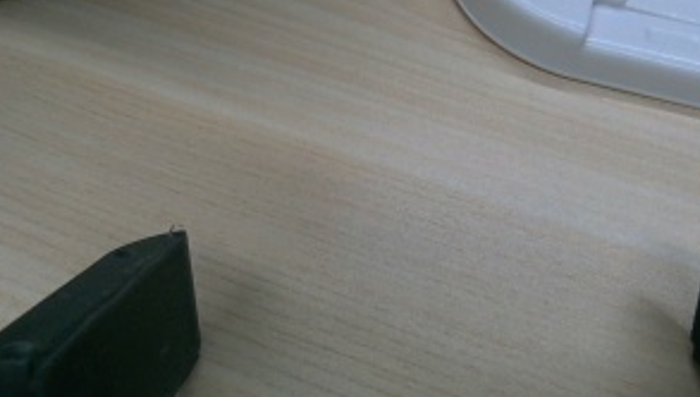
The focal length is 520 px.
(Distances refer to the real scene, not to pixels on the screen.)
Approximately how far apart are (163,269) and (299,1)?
94 mm

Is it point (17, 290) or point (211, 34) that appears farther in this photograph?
point (211, 34)

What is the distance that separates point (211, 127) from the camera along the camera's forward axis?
0.12 metres

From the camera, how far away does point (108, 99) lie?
0.429 ft

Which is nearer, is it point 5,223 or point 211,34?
point 5,223

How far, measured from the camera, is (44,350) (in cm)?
5.6

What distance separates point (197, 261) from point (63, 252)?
0.092 ft

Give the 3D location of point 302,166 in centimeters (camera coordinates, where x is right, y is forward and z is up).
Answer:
(-1.0, 11.7, 0.7)

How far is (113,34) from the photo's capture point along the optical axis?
142 mm

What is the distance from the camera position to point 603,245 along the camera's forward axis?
0.10 m

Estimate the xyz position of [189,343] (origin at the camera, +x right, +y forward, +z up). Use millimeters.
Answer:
(-25, 82, -22)

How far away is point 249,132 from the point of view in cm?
12.3

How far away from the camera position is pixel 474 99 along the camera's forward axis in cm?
12.3

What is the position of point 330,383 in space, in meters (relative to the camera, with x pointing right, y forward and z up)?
(-0.003, 0.094, -0.034)

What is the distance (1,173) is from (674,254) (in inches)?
5.77

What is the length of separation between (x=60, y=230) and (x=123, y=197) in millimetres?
14

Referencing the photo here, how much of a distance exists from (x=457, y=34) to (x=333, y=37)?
32mm

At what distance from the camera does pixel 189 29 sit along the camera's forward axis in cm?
14.1

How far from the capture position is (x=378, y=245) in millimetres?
107

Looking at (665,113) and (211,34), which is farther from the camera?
(211,34)
